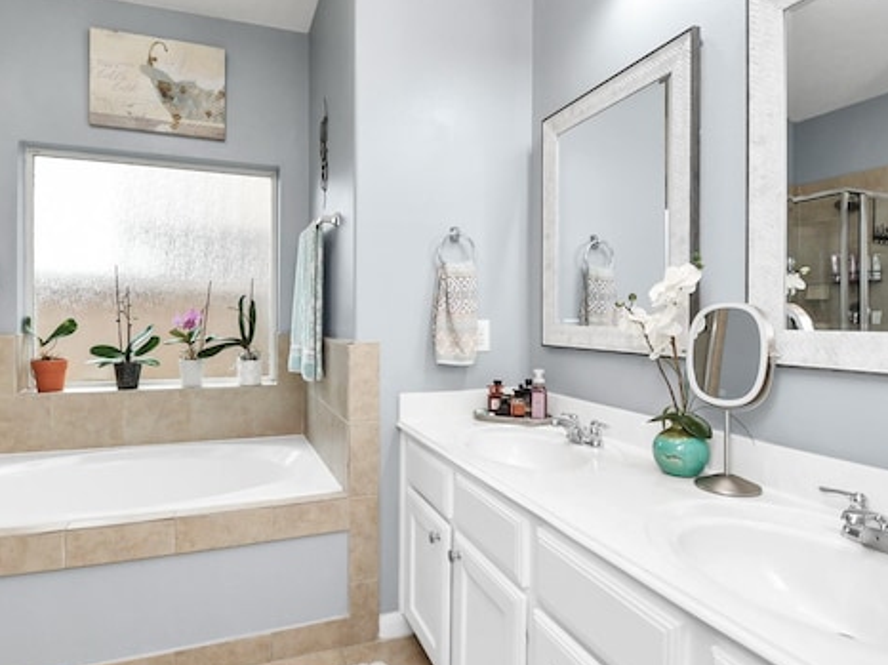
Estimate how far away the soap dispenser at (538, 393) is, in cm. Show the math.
Endpoints: (539, 368), (539, 419)
Real span ≈ 18.2 cm
Apparent span = 419 − 368 = 51 px
Focal length ≈ 550 px
Depth = focal length × real span / apparent span = 550 × 18.2 / 51 = 196.3 cm
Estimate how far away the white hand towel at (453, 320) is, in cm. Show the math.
Endpoints: (455, 262), (455, 365)
Real span ≈ 37.4 cm
Apparent span = 365 − 262 = 103 px
Depth = focal length × real span / apparent span = 550 × 37.4 / 103 = 199.7 cm
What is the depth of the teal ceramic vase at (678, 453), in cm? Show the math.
Endpoints: (652, 452), (711, 452)
Real span ≈ 13.7 cm
Apparent span = 711 − 652 = 59 px
Depth = focal length × real span / apparent span = 550 × 13.7 / 59 = 127.7 cm
